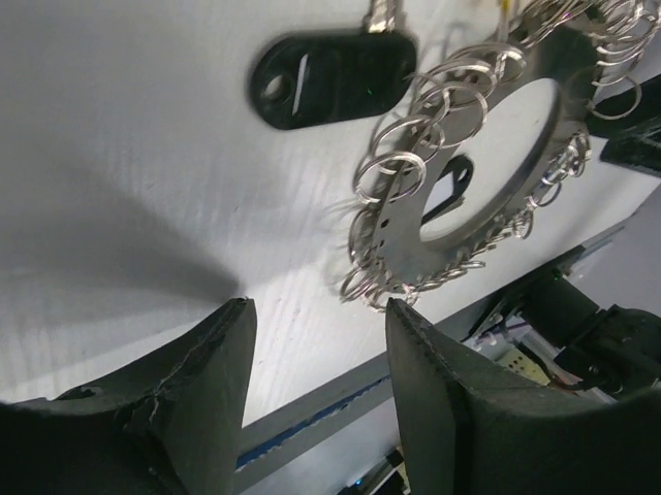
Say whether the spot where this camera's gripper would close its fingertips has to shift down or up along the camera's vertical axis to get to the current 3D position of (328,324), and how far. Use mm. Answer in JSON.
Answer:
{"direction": "down", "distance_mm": 22}

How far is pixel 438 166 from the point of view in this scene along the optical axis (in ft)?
0.605

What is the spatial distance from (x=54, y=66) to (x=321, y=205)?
3.75 inches

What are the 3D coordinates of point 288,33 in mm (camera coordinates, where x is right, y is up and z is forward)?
(-10, 51, 107)

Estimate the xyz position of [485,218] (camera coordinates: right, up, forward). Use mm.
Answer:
(88, 17, 259)

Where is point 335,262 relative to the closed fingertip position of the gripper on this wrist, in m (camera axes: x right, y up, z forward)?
(0.006, 0.012, 0.045)

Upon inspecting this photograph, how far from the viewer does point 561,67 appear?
0.608ft

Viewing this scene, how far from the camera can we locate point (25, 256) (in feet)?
0.328

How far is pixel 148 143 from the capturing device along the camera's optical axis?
10.2cm

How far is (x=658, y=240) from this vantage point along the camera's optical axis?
0.661m

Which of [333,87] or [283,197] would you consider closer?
[333,87]

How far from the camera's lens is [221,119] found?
0.110 metres

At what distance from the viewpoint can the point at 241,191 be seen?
0.427 ft

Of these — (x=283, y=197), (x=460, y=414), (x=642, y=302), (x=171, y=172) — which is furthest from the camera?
(x=642, y=302)

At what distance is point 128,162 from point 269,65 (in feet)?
0.129

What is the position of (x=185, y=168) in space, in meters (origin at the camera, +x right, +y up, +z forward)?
(-0.036, 0.020, 0.113)

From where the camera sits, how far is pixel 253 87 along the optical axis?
10.8 centimetres

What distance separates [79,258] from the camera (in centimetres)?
11.0

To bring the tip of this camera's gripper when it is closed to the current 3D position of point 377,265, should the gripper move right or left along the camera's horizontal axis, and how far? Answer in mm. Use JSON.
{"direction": "right", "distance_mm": 26}

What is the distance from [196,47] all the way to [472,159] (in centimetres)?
14.7

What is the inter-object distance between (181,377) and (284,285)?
0.098 m

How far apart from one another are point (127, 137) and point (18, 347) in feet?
0.204

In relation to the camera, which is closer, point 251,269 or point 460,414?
point 460,414

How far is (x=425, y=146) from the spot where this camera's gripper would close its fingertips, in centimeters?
7.0

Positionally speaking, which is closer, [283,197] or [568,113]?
[283,197]

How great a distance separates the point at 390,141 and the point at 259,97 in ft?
0.204

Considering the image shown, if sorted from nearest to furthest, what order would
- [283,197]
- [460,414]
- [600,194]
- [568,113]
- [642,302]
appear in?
1. [460,414]
2. [283,197]
3. [568,113]
4. [600,194]
5. [642,302]
